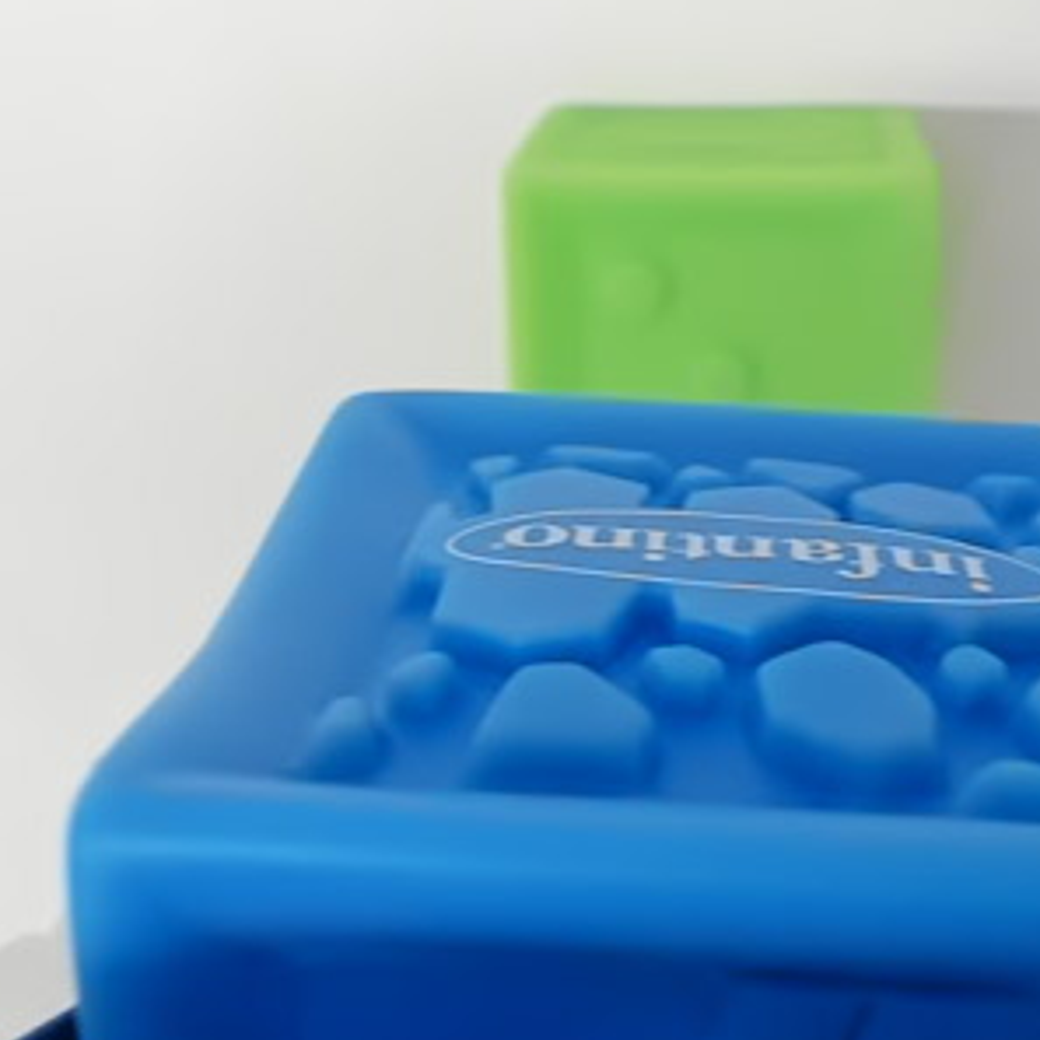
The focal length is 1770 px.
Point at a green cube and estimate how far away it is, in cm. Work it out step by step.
Pixel: (702, 250)
Endpoints: (509, 260), (936, 260)
Size in the image = 936 - 509 = 427 px
True size ≈ 5.2 cm
Distance from the camera = focal length · true size / size in the image = 1770 · 5.2 / 427 = 21.6 cm
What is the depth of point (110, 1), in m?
0.257
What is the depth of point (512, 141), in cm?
26.3
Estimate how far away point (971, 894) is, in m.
0.072
